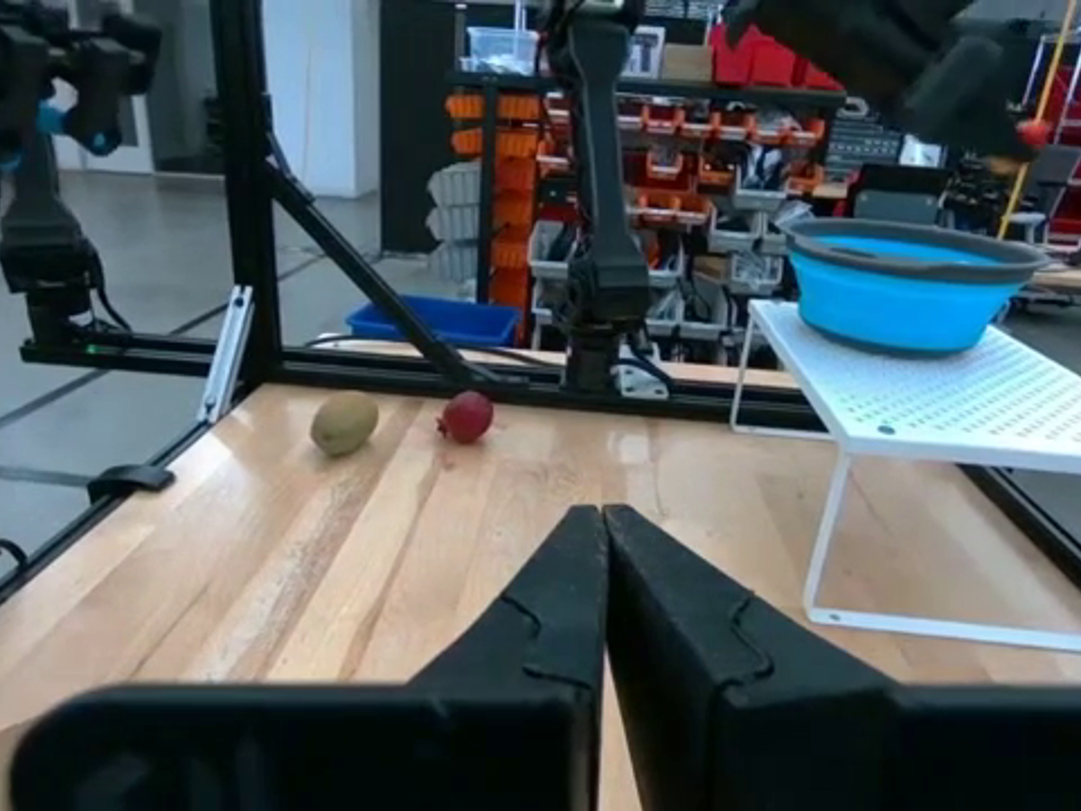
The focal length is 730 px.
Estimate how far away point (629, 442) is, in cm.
71.2
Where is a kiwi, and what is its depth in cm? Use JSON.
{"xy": [345, 420], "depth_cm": 64.7}
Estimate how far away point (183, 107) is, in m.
5.164
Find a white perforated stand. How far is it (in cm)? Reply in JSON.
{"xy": [989, 406], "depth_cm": 47.4}
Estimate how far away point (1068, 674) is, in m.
0.441
